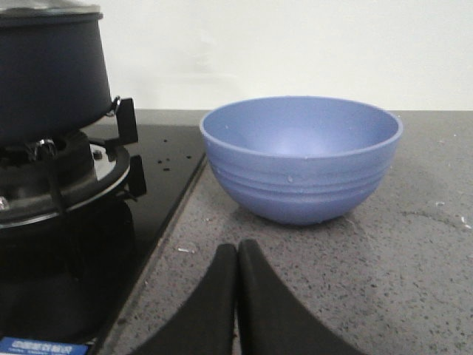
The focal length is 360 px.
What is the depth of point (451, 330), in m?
0.189
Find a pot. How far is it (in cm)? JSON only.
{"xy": [55, 90], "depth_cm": 26.8}
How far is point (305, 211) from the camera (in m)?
0.241
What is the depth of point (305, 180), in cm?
22.0
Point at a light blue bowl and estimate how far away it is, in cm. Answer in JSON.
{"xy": [299, 159], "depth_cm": 21.2}
